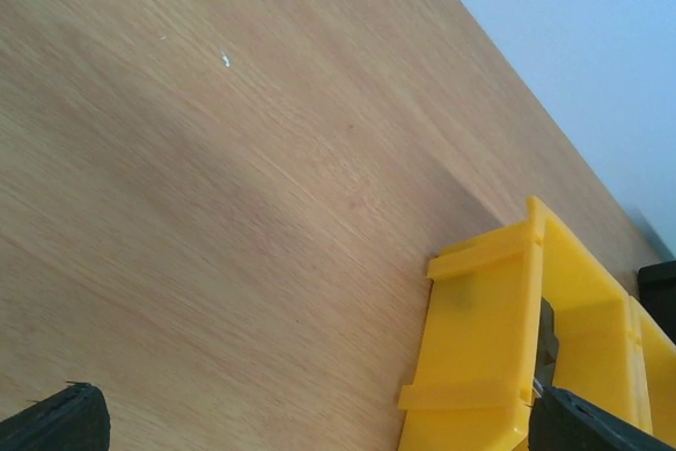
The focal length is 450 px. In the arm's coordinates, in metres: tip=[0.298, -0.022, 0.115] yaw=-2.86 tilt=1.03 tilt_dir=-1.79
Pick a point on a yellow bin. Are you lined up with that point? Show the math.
Yellow bin: pixel (467, 401)
Going straight down, the gripper lands at: (143, 424)
Gap right in the image ≈ 0.135 m
Gap up in the image ≈ 0.015 m
Image right, in the arm's axes = (cos(yaw), sin(yaw)) = (cos(-2.86), sin(-2.86)) = (-0.961, -0.278)
Image up, in the arm's axes = (-sin(yaw), cos(yaw)) = (0.278, -0.961)
Move = gap right × image right + gap up × image up = 0.135 × (-0.961, -0.278) + 0.015 × (0.278, -0.961) = (-0.126, -0.052) m
New position = tip + move = (0.298, -0.022) + (-0.126, -0.052) = (0.172, -0.074) m
Distance to move = √((-0.126)² + (-0.052)²) = 0.136 m
Lined up (within 0.02 m)? 0.136 ≥ 0.02, so no
